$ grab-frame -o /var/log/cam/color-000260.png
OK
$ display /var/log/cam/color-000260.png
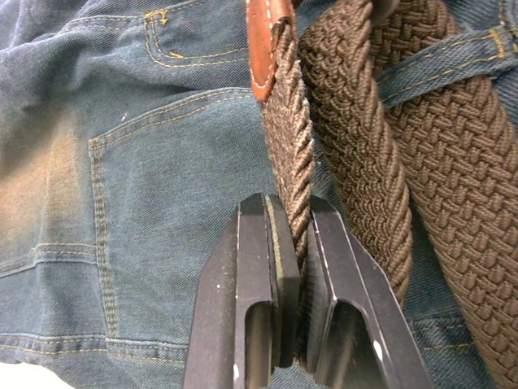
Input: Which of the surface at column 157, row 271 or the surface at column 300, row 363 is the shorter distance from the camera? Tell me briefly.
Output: Looks like the surface at column 300, row 363.
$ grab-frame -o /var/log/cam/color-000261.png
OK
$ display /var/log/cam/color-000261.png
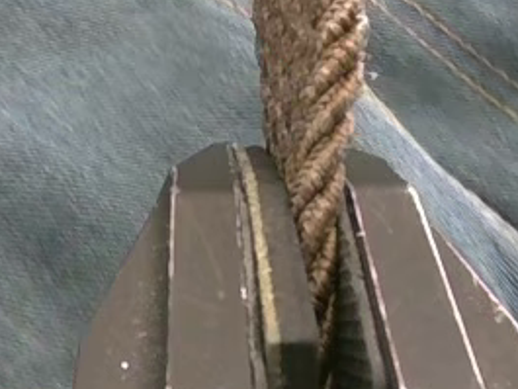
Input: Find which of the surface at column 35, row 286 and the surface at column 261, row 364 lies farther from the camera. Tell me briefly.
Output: Farther: the surface at column 35, row 286
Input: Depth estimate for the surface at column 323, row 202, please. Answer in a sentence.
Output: Its depth is about 7.2 cm.
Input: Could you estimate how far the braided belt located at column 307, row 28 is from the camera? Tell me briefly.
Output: Roughly 7.5 cm.
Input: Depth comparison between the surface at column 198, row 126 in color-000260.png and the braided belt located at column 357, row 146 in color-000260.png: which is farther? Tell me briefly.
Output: Farther: the surface at column 198, row 126 in color-000260.png
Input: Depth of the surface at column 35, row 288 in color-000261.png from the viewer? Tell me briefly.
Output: Somewhere near 14.9 cm.
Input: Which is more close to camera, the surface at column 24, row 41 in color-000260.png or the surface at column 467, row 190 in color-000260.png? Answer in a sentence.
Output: The surface at column 467, row 190 in color-000260.png is in front.
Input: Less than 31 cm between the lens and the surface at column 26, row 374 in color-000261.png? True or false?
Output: True.
